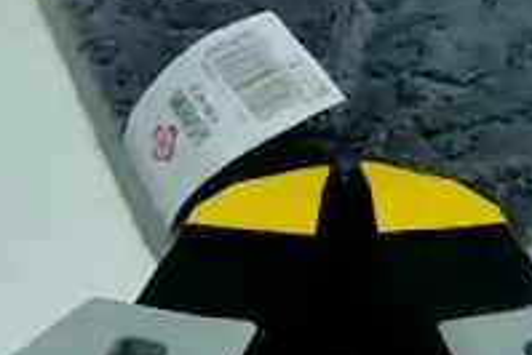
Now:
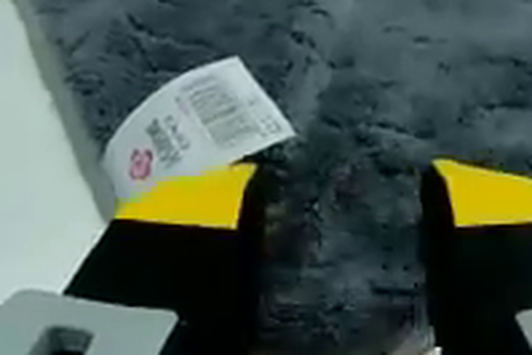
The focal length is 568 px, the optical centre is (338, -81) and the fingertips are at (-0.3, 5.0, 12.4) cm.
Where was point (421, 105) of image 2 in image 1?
[467, 49]
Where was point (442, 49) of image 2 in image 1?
out of view
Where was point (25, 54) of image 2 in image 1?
[36, 20]
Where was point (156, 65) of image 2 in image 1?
[181, 22]
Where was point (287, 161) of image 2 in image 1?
[334, 131]
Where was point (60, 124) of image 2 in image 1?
[76, 95]
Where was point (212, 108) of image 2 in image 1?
[245, 72]
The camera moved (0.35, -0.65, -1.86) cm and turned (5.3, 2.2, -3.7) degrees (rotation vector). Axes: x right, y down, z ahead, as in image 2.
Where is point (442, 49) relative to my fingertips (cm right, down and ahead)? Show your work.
Same point in image 1: out of view, so can't triangulate
Depth ≈ 21.1 cm
Right of the camera ≈ 4.0 cm
Down from the camera ≈ 5.0 cm
Offset = (right, down, depth) - fingertips = (4.0, 5.0, 21.1) - (-0.3, 5.0, 12.4) = (4.3, 0.0, 8.7) cm
Between the fingers? no
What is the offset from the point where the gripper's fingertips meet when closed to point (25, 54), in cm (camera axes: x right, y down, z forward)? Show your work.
Same point in image 1: (36, 20)
Lens distortion: too large to triangulate
Depth ≈ 17.5 cm
Right of the camera ≈ -11.1 cm
Down from the camera ≈ 4.8 cm
Offset = (right, down, depth) - fingertips = (-11.1, 4.8, 17.5) - (-0.3, 5.0, 12.4) = (-10.8, -0.2, 5.1) cm
Between the fingers? no
